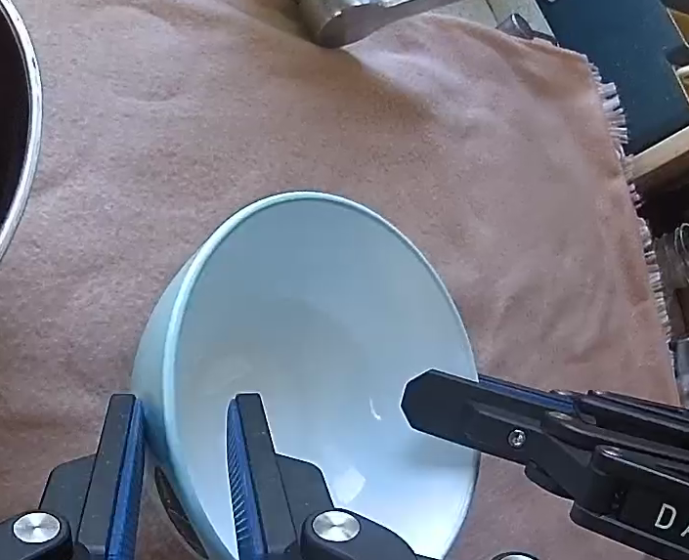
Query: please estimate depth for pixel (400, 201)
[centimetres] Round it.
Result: The depth is 30 centimetres.
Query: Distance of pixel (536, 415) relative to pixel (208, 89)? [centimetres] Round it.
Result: ~18 centimetres
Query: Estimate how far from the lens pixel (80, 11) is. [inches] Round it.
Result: Roughly 8 inches.
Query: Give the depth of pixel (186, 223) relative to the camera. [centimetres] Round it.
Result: 21 centimetres, roughly.
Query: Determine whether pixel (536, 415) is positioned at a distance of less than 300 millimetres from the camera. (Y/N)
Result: Y
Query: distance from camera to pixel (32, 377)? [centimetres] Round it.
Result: It's 16 centimetres away.
